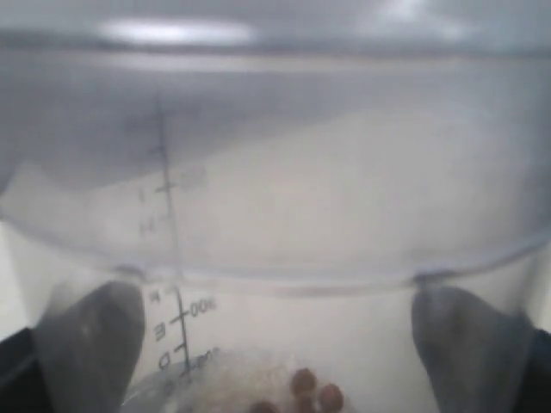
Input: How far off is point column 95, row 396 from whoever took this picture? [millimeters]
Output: I'd estimate 93 mm.
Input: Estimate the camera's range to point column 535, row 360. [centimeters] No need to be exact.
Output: About 7 cm.
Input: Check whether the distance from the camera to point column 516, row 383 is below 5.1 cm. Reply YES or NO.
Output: NO
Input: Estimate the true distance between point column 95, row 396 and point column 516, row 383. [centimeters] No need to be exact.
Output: roughly 8 cm
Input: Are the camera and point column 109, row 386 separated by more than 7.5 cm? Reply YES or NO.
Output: YES
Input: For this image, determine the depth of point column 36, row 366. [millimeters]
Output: Point column 36, row 366 sits about 73 mm away.
